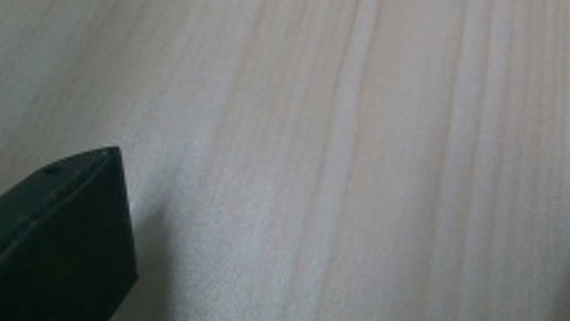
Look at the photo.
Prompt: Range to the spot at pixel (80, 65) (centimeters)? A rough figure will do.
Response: Looks like 12 cm.

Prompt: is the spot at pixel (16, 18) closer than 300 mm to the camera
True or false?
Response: true

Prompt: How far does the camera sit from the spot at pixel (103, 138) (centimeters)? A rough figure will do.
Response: 11 cm, roughly.

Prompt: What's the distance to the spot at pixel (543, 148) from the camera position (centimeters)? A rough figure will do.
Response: Close to 10 cm.

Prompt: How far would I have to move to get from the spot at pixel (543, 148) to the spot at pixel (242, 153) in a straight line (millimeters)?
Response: About 60 mm, straight-line.

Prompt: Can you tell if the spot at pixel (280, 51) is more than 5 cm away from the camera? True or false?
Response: true

